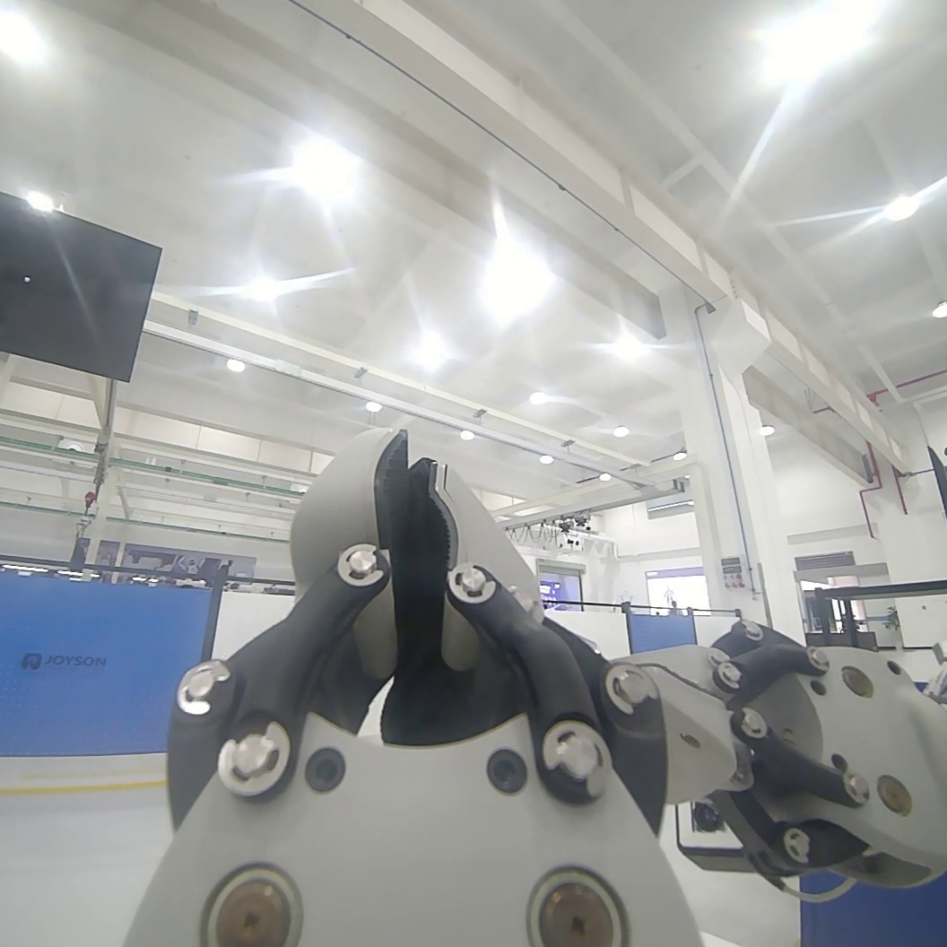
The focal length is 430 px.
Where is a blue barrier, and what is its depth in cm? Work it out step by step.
Position in the image: (25, 665)
Opposite edges: (45, 755), (60, 580)
Apparent size = √((60 - 45)² + (755 - 580)²) = 176 px
Actual size ≈ 94.1 cm
Distance = focal length × actual size / apparent size = 430 × 94.1 / 176 = 229.9 cm
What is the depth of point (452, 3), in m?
3.10
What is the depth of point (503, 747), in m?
0.07
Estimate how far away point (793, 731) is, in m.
0.12
